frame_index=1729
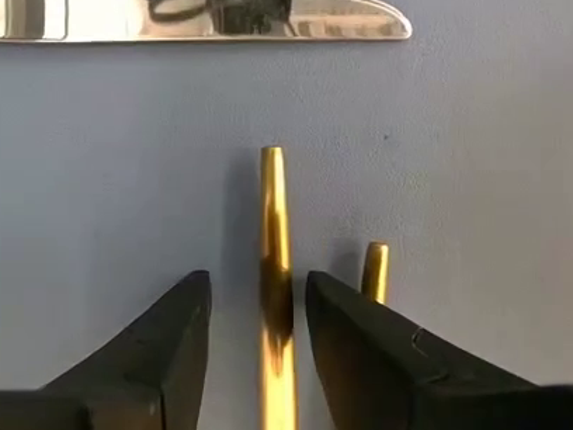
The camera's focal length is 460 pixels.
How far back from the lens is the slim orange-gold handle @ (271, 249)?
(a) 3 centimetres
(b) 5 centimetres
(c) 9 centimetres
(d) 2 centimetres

(c) 9 centimetres

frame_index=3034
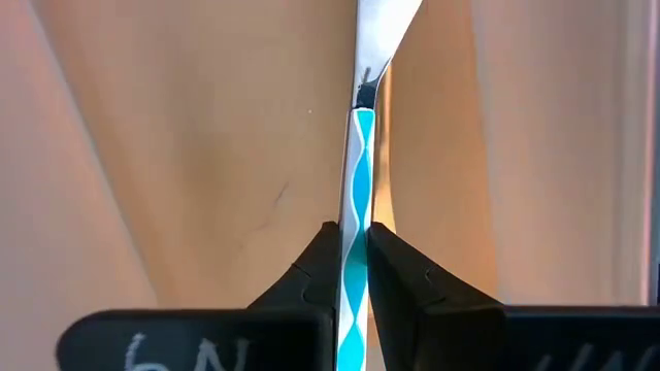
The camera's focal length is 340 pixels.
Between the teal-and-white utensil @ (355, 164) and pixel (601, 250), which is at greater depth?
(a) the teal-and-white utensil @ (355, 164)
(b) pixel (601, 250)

(b) pixel (601, 250)

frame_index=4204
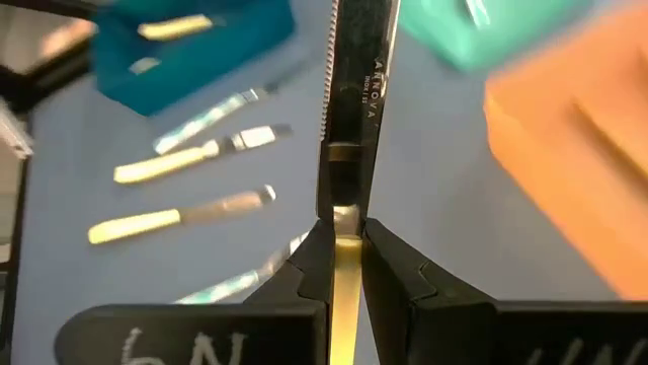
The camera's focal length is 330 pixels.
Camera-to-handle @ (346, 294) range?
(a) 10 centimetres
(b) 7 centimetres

(a) 10 centimetres

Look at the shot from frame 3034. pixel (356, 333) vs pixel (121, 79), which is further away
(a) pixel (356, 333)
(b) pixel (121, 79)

(b) pixel (121, 79)

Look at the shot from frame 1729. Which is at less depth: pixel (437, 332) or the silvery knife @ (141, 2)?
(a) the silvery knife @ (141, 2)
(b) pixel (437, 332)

(a) the silvery knife @ (141, 2)

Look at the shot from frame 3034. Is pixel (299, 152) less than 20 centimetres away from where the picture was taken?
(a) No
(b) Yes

(b) Yes

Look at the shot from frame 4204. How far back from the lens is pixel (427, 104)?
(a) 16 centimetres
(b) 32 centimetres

(b) 32 centimetres

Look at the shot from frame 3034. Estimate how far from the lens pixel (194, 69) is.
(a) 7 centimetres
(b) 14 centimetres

(b) 14 centimetres

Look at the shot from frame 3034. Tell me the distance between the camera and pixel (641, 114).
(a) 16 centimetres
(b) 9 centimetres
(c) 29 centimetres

(a) 16 centimetres

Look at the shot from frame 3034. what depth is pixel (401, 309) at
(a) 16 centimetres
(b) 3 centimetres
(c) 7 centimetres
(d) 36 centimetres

(c) 7 centimetres

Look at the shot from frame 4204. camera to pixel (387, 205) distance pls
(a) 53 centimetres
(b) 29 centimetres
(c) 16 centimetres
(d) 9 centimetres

(b) 29 centimetres

